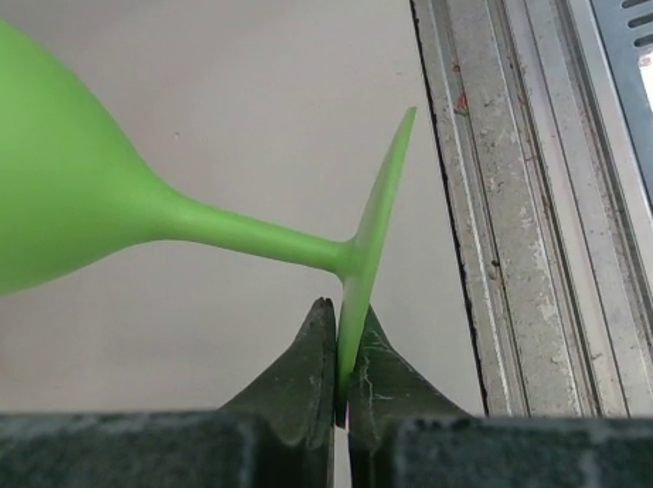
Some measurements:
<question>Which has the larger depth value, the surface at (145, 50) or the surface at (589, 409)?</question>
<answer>surface at (145, 50)</answer>
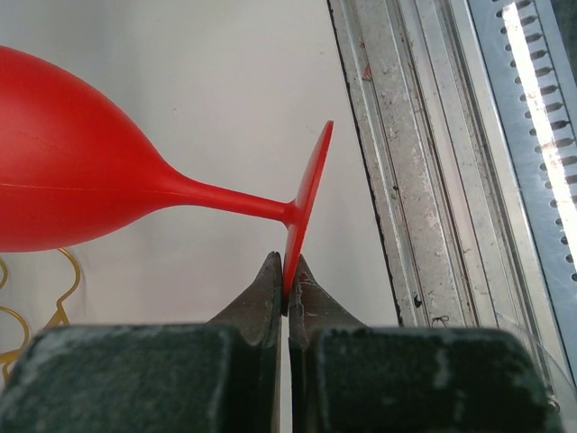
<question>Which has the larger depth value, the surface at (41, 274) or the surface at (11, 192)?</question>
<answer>surface at (41, 274)</answer>
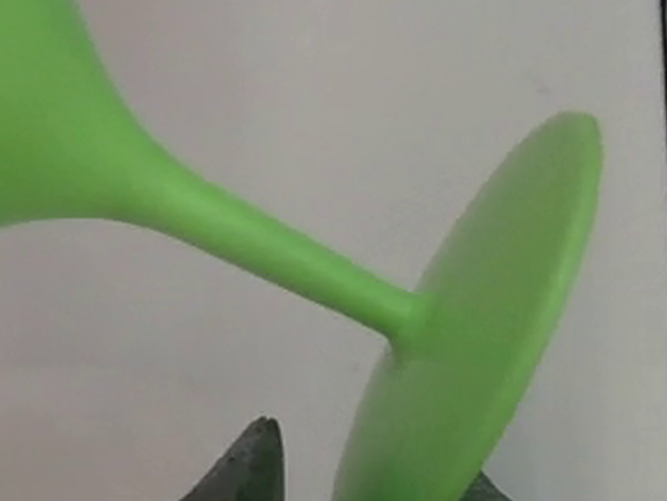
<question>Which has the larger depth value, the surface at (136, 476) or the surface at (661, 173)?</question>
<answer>surface at (136, 476)</answer>
